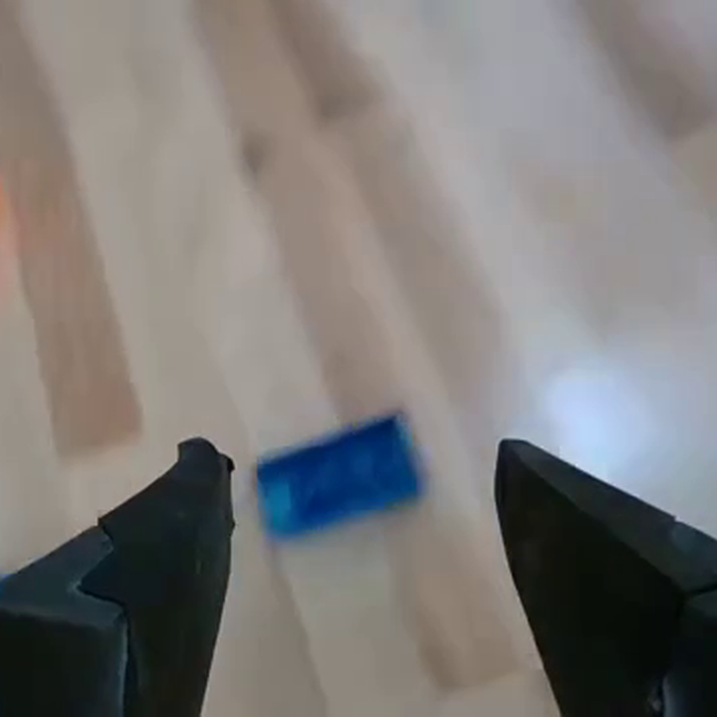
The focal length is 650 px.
Prompt: Judging by the image, how wide do you think the small blue studded brick is?
Response: 3.4 cm

Prompt: How long is it, the small blue studded brick?
Response: 6.8 cm

Prompt: What depth would a depth sensor at the camera report for the small blue studded brick?
Response: 26.0 cm

